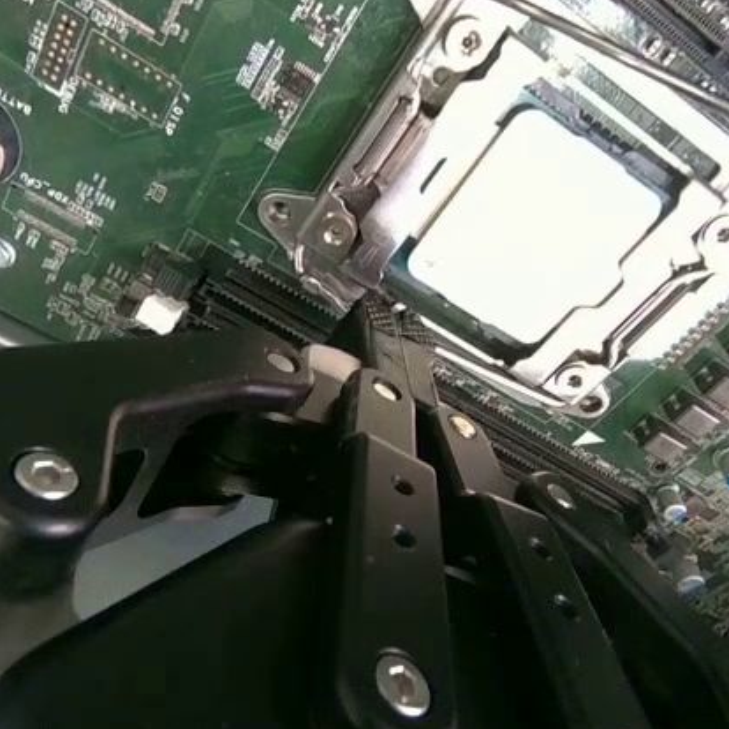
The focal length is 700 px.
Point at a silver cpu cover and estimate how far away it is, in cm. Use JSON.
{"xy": [590, 259], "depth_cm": 15.2}
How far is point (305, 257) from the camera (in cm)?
16.0
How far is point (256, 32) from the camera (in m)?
0.137
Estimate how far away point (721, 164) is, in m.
0.143
